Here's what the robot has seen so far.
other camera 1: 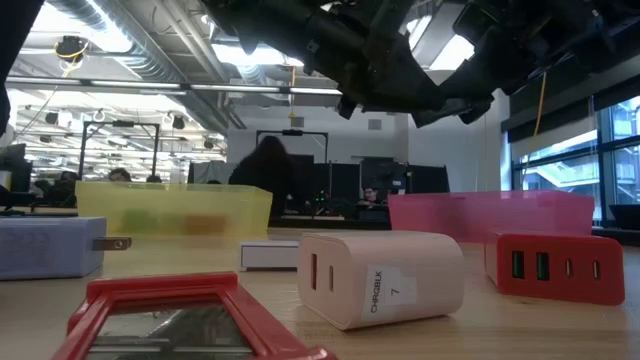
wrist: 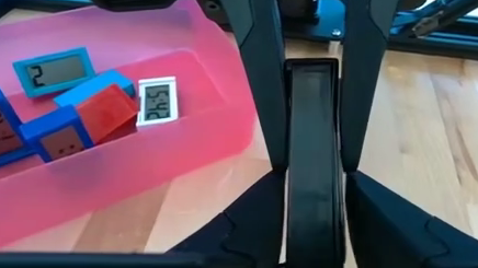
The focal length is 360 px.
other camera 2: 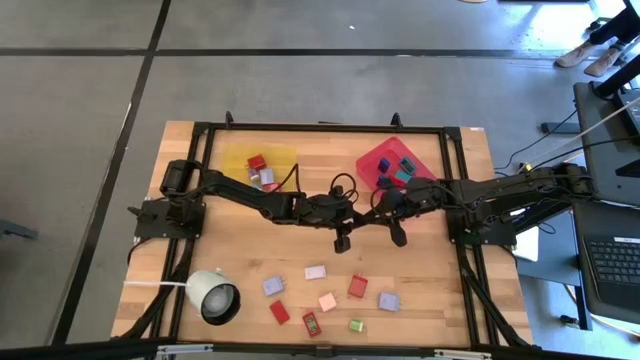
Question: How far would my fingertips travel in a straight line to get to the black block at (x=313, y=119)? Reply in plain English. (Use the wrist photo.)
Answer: That's about 0.9 inches.

